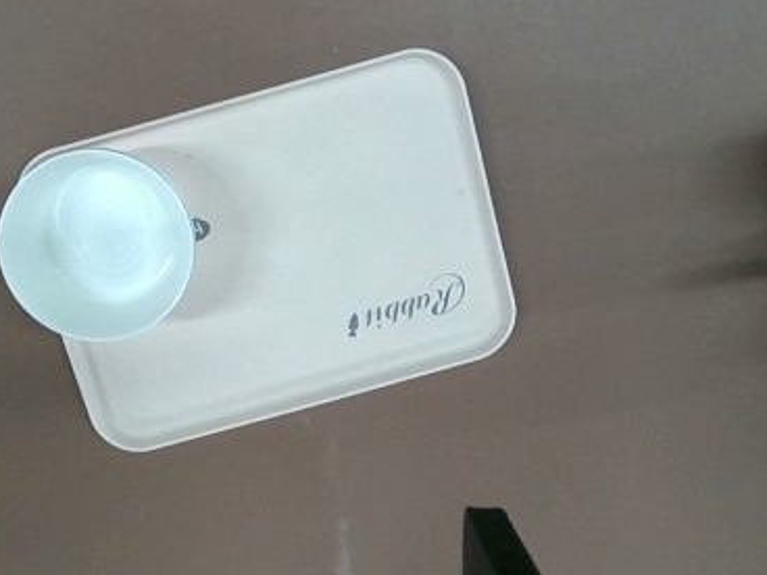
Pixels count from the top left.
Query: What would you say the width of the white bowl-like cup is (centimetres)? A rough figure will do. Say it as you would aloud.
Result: twelve centimetres
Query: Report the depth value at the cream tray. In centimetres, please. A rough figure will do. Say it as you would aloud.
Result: fifty-five centimetres
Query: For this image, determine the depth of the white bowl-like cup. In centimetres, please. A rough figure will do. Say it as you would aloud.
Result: fifty-three centimetres
